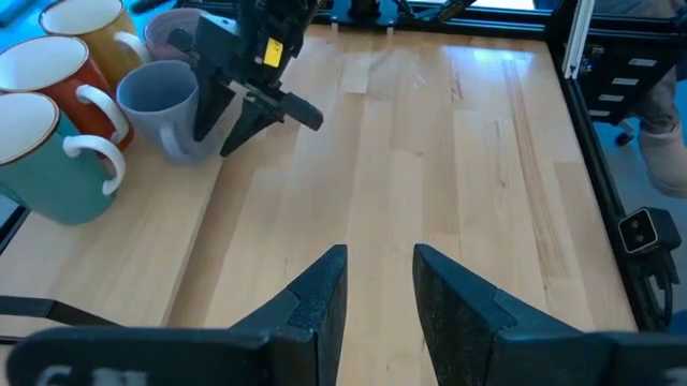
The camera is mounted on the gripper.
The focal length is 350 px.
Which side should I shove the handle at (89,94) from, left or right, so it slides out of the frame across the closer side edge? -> right
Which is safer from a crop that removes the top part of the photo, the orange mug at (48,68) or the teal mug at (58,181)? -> the teal mug
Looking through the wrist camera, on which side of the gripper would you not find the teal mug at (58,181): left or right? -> right
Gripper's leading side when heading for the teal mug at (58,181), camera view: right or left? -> left
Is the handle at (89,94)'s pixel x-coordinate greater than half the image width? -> no
